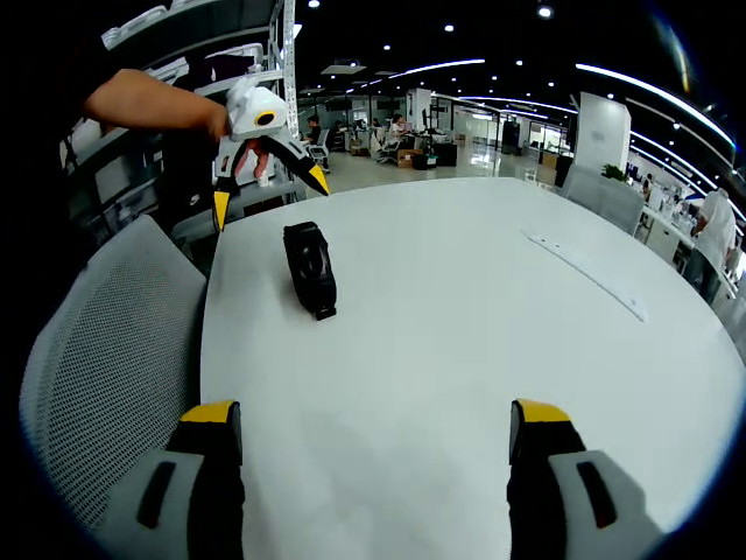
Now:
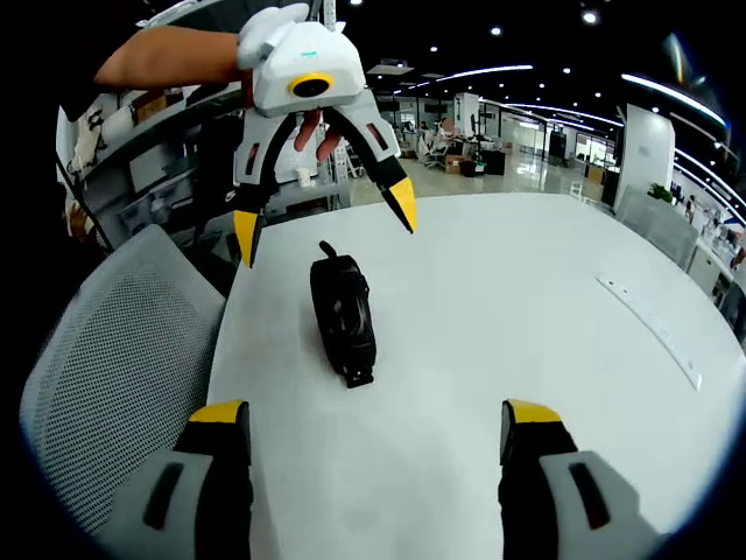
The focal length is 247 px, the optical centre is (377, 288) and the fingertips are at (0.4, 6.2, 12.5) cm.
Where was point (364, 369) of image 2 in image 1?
[328, 304]
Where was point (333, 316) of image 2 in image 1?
[303, 260]
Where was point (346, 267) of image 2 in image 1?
[310, 227]
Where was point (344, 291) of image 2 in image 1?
[310, 242]
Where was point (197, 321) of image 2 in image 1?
[184, 296]
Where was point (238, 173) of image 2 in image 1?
[216, 170]
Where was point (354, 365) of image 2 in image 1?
[320, 299]
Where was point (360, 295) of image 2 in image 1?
[322, 246]
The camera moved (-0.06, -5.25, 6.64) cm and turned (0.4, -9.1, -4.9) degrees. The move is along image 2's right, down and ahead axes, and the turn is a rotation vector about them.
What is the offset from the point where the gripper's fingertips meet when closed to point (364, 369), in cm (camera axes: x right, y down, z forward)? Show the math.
Match in image 1: (328, 304)
Lens distortion: small
With the camera's turn undone = (328, 304) rotated by (-0.4, 9.1, 4.9) degrees = (367, 303)
Shift in y = 303 - 369 = -66 px
Pixels from centre = 303 - 288 = 15 px
Depth = (focal length * move down - pixels from centre * move ahead) / shift = (247 * (-5.25) - 15 * 6.64) / (-66) = (-1296.75 - 99.6) / (-66) = -1396.35 / (-66) = 21.2 cm
Right of the camera ~ -1.1 cm
Down from the camera ~ 7.2 cm
Offset = (right, down, depth) - fingertips = (-1.1, 7.2, 21.2) - (0.4, 6.2, 12.5) = (-1.5, 1.0, 8.7) cm
Between the fingers? no
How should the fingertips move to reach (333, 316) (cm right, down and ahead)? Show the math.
Match in image 1: (303, 260)
Lens distortion: small
With the camera's turn undone = (303, 260) rotated by (-0.4, 9.1, 4.9) degrees = (347, 258)
Shift in y = 258 - 316 = -58 px
Pixels from centre = 258 - 288 = -30 px
Depth = (focal length * move down - pixels from centre * move ahead) / shift = (247 * (-5.25) - (-30) * 6.64) / (-58) = (-1296.75 - (-199.2)) / (-58) = -1097.55 / (-58) = 18.9 cm
Right of the camera = (x - centre x) * depth / focal length = (333 - 377) * 18.9 / 247 = -3.4 cm
Down from the camera = (y - centre y) * depth / focal length = (316 - 288) * 18.9 / 247 = 2.1 cm
Offset = (right, down, depth) - fingertips = (-3.4, 2.1, 18.9) - (0.4, 6.2, 12.5) = (-3.8, -4.1, 6.4) cm
Between the fingers? no
